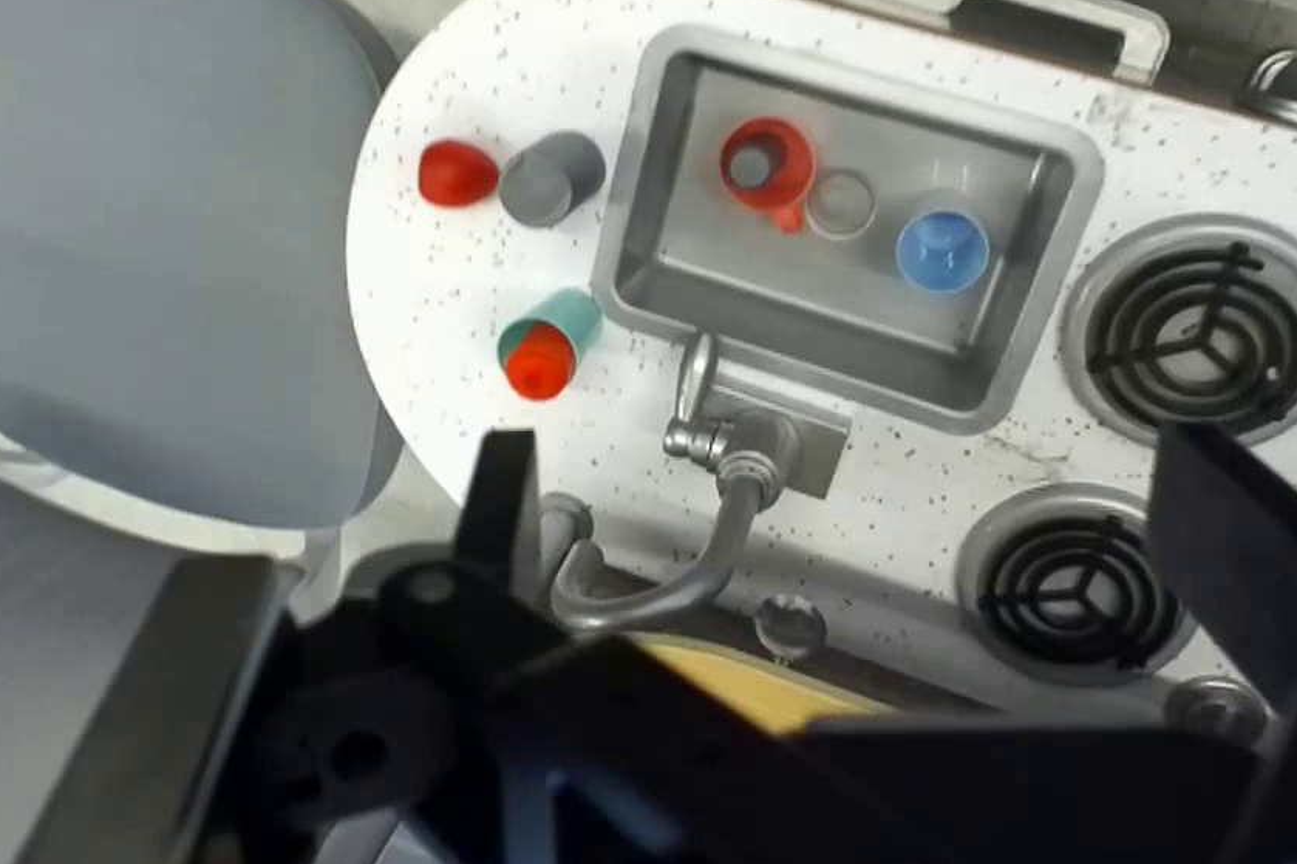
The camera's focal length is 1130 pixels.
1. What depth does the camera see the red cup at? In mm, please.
638 millimeters.
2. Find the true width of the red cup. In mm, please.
54 millimeters.
